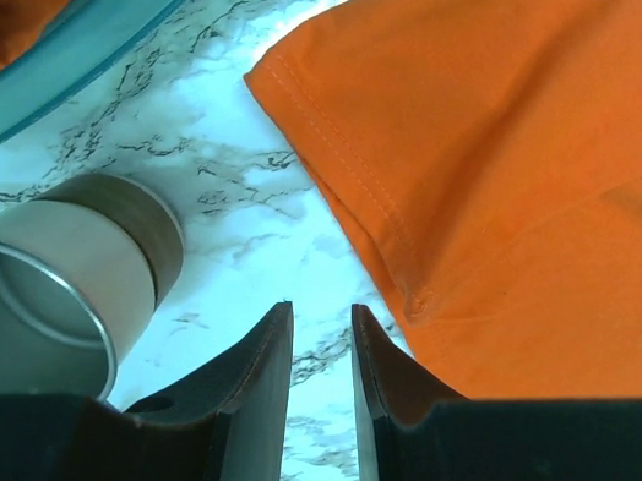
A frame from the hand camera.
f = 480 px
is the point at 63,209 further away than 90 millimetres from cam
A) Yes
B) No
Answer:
A)
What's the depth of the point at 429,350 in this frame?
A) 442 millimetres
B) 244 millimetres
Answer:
B)
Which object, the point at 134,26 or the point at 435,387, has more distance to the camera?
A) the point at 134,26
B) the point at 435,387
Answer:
A)
